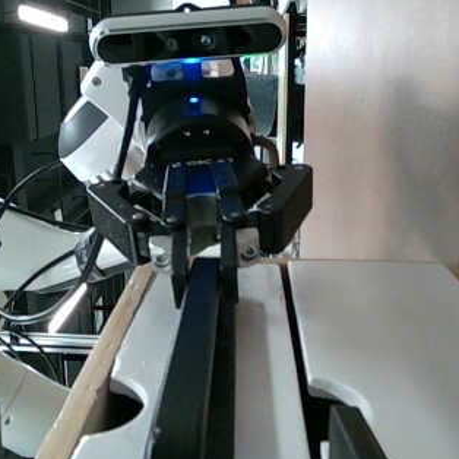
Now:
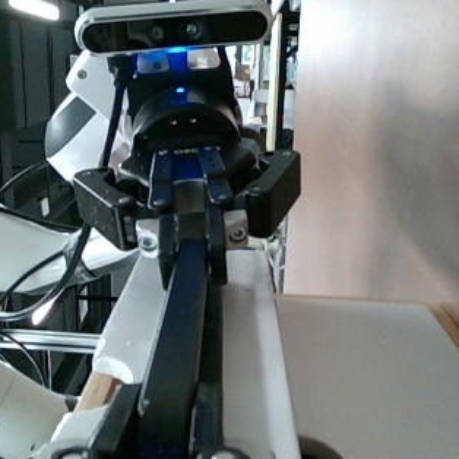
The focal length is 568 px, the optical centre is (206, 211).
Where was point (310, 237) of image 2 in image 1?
[323, 227]
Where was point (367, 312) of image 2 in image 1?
[382, 270]
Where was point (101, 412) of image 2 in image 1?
moved
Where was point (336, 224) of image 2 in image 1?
[349, 208]
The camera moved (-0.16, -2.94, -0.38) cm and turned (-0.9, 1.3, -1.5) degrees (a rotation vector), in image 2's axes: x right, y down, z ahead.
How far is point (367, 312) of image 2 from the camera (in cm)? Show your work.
Match in image 1: (382, 270)
Lens distortion: small
Corrected for the turn = (382, 270) rotated by (0.9, -1.3, 1.5) degrees = (366, 265)
Parallax in y = 265 - 312 = -47 px
Pixels from centre = 265 - 211 = 54 px
Depth = (focal length * move down - pixels from centre * move ahead) / parallax = (568 * (-2.94) - 54 * (-0.38)) / (-47) = (-1669.92 - (-20.52)) / (-47) = -1649.4 / (-47) = 35.1 cm
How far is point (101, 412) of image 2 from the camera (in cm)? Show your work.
Match in image 1: it moved, so can't triangulate
Depth: about 17.5 cm
